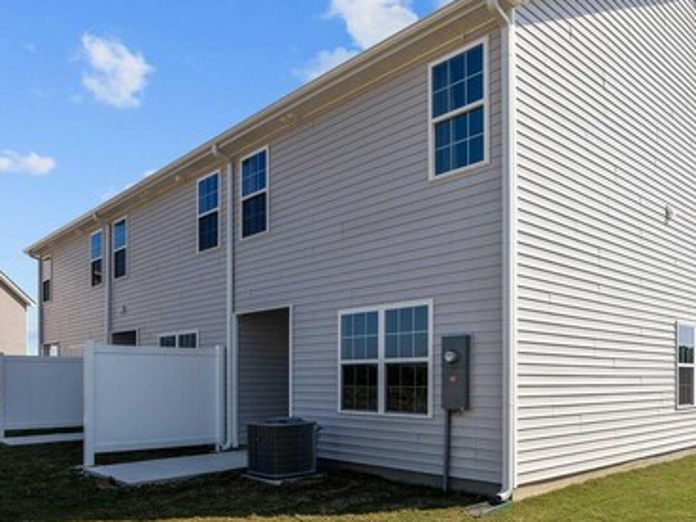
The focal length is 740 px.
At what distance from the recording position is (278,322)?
13.2 meters

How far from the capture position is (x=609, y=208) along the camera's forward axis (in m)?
9.80

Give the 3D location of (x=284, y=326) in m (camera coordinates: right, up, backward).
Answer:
(-1.15, -1.18, -13.41)

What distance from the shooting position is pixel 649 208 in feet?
35.4

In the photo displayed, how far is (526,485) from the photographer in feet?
25.8

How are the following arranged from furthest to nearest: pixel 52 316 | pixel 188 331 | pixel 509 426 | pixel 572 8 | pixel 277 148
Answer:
1. pixel 52 316
2. pixel 188 331
3. pixel 277 148
4. pixel 572 8
5. pixel 509 426

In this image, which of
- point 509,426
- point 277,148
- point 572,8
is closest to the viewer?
point 509,426

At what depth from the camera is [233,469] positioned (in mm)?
10158

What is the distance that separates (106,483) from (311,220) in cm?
450

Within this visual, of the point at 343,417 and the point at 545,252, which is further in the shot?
the point at 343,417

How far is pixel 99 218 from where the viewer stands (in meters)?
18.3

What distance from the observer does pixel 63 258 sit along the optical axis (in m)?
21.4

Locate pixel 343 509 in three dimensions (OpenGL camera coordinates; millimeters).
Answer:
(-47, -2553, -7586)

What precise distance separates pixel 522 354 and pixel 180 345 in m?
8.49

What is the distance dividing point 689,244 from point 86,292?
14.6 meters

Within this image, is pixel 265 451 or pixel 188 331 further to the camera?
pixel 188 331

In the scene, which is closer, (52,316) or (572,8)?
(572,8)

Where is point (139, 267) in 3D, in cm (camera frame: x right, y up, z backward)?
(-468, -15, -1661)

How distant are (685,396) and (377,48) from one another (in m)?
7.31

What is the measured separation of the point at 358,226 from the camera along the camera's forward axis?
995 centimetres

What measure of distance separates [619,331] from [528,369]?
2535mm

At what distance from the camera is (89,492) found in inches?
354

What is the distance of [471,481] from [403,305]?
7.41 feet
